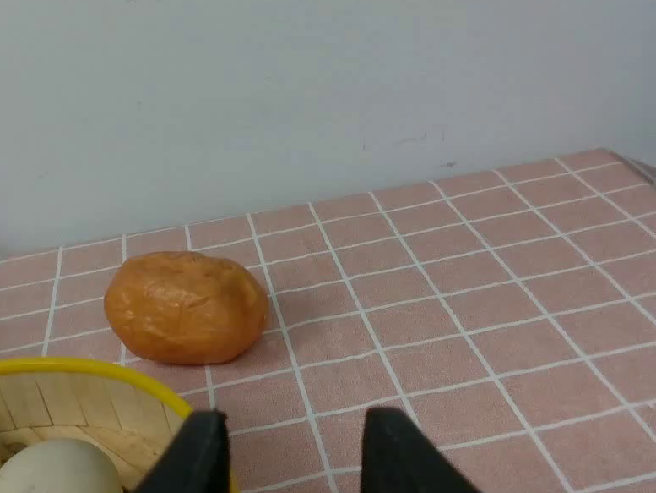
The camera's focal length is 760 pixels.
depth to the spot at pixel <655, 448>	34.7 cm
distant one of the spot at pixel <642, 370>, the spot at pixel <280, 139>	the spot at pixel <280, 139>
farther from viewpoint the spot at pixel <418, 16> vs the spot at pixel <167, 382>	the spot at pixel <418, 16>
the spot at pixel <485, 127> z distance from camera	60.6 cm
